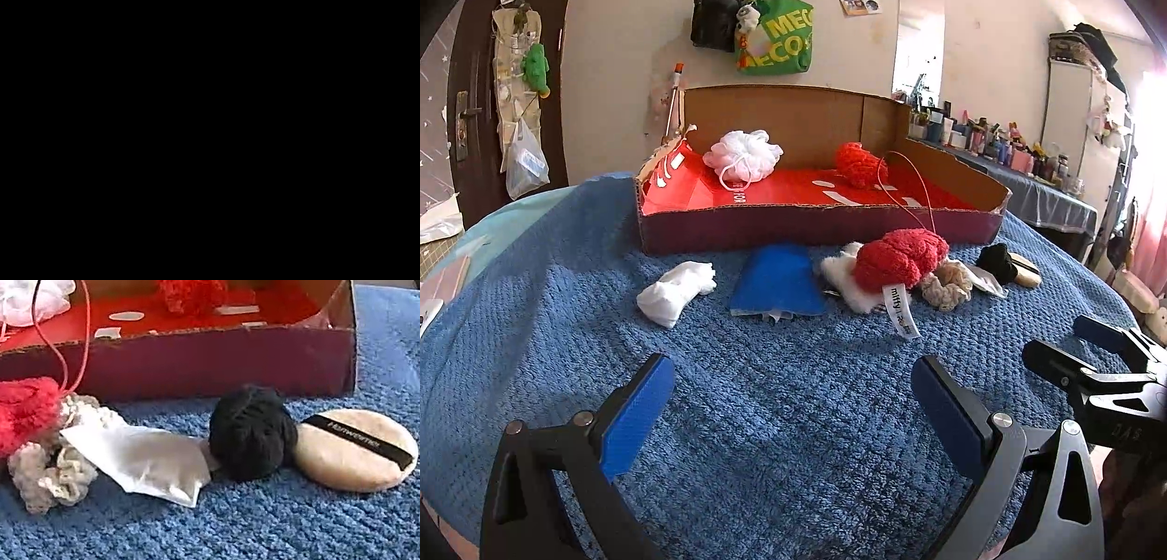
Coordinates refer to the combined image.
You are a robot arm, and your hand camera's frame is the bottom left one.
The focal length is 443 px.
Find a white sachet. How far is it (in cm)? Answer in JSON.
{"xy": [148, 464], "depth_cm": 17.1}
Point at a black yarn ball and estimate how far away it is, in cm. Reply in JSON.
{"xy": [253, 431], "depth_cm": 16.5}
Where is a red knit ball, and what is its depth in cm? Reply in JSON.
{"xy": [191, 280], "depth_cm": 34.1}
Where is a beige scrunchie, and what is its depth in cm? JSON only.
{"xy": [54, 474], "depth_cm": 16.7}
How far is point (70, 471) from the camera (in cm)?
16.3
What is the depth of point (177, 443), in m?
0.184
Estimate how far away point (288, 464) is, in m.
0.180
